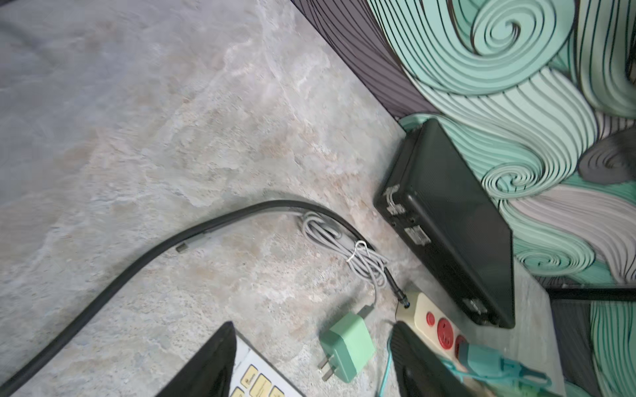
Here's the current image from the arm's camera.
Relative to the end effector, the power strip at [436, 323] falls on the right.
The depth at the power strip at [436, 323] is 11.9 in.
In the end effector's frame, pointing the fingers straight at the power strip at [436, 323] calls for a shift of 6.6 in to the right and 7.3 in down.
